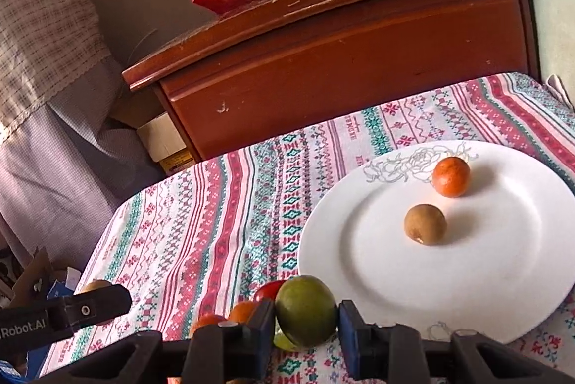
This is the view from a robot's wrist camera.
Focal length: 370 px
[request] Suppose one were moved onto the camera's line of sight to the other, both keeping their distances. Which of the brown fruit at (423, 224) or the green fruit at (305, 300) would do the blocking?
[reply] the green fruit
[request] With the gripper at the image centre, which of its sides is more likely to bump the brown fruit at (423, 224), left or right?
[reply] right
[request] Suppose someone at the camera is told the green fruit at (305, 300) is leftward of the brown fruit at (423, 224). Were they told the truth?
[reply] yes
